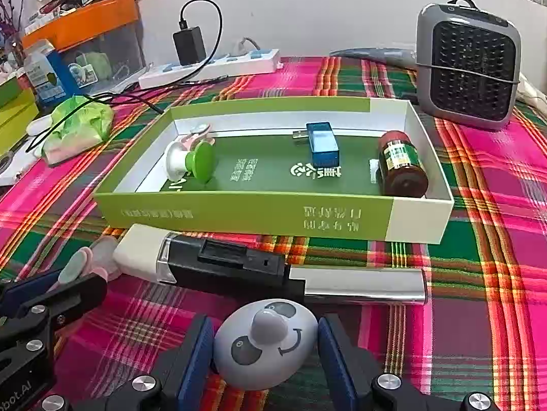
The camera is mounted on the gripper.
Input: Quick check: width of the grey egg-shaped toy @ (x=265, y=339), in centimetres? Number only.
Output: 4.2
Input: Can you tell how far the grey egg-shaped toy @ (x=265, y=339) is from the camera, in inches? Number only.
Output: 4.3
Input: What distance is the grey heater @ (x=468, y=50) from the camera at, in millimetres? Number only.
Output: 211
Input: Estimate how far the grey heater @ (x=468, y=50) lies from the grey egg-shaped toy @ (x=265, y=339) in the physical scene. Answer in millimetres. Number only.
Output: 317
